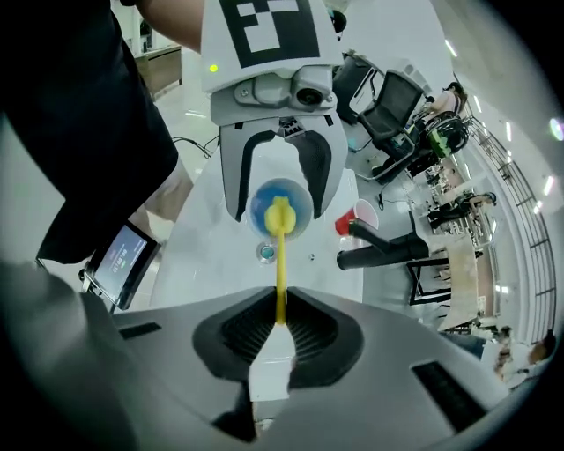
Q1. If you stretched a string from the drain at (x=265, y=253) straight to the brush at (x=280, y=265), how long would it be (millimetres)? Reply in plain English.
A1. That's roughly 125 millimeters.

Q2. Which one's further back, the spot at pixel (x=397, y=277) or the brush at (x=280, y=265)? Reply in plain English.
A2. The spot at pixel (x=397, y=277) is further.

Q3. What's the distance to the spot at pixel (x=226, y=306) from the camera position (millimetres)? Reply in plain English.
A3. Estimated at 67 millimeters.

Q4. what is distance of the drain at (x=265, y=253) to the camera
I need it in millimetres. Reply in plain English.
A4. 246 millimeters from the camera.

Q5. How far off is the spot at pixel (x=256, y=136) from whoever took this picture (millimetres)? Reply in plain English.
A5. Roughly 99 millimeters from the viewpoint.

Q6. Judging by depth only, is the spot at pixel (x=253, y=146) nearer to the viewer than the spot at pixel (x=337, y=199)?
A6. yes

